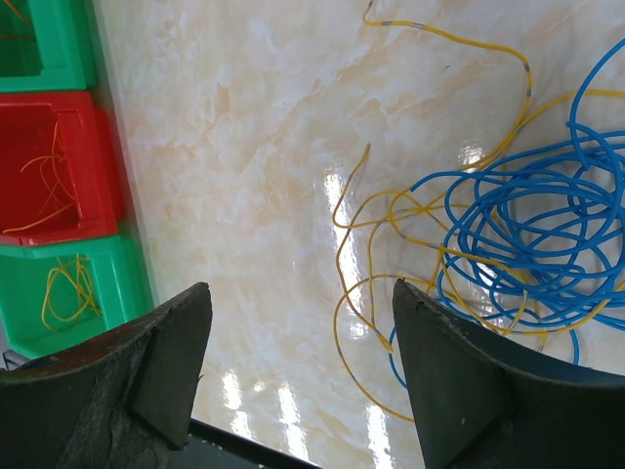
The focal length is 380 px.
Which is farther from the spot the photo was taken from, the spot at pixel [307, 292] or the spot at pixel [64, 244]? the spot at pixel [64, 244]
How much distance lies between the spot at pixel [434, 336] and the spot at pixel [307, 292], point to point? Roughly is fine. 16 cm
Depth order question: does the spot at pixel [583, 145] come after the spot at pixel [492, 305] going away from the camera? nope
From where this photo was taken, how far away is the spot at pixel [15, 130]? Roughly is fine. 40 cm
